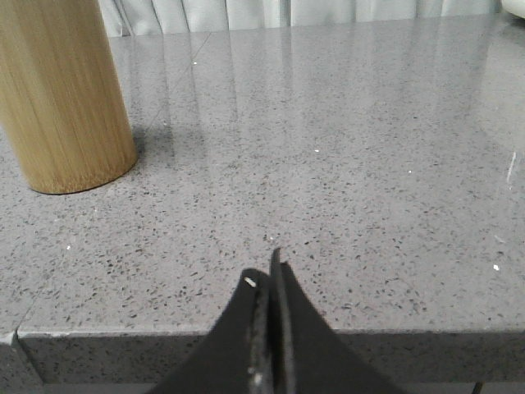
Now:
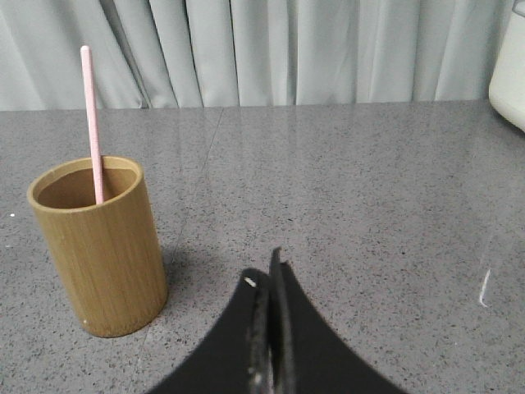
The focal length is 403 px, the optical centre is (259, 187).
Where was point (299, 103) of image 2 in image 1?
[293, 25]
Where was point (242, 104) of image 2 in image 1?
[231, 28]
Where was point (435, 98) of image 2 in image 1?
[442, 14]
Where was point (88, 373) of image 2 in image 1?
[31, 223]
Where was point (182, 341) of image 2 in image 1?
[150, 194]
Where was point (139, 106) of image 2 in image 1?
[119, 34]
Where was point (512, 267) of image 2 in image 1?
out of view
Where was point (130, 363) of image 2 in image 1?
[84, 213]
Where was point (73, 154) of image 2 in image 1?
hidden
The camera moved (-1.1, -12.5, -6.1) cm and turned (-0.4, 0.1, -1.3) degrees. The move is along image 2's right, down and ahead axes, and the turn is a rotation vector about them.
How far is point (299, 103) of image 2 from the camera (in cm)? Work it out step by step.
In image 1: (293, 25)
Lens distortion: small
With the camera's turn undone = (293, 25) rotated by (0.4, -0.1, 1.3) degrees = (296, 23)
Shift in y = 23 − 103 = -80 px
Pixels from centre = 23 − 187 = -164 px
Depth = (focal length × move down − pixels from centre × move ahead) / shift = (403 × (-12.5) − (-164) × (-6.1)) / (-80) = (-5037.5 − 1000.4) / (-80) = -6037.9 / (-80) = 75.5 cm
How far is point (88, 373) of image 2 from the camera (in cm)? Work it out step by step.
In image 1: (31, 223)
Lens distortion: small
With the camera's turn undone = (31, 223) rotated by (0.4, -0.1, 1.3) degrees = (29, 215)
Shift in y = 215 − 373 = -158 px
Pixels from centre = 215 − 187 = 28 px
Depth = (focal length × move down − pixels from centre × move ahead) / shift = (403 × (-12.5) − 28 × (-6.1)) / (-158) = (-5037.5 − (-170.8)) / (-158) = -4866.7 / (-158) = 30.8 cm
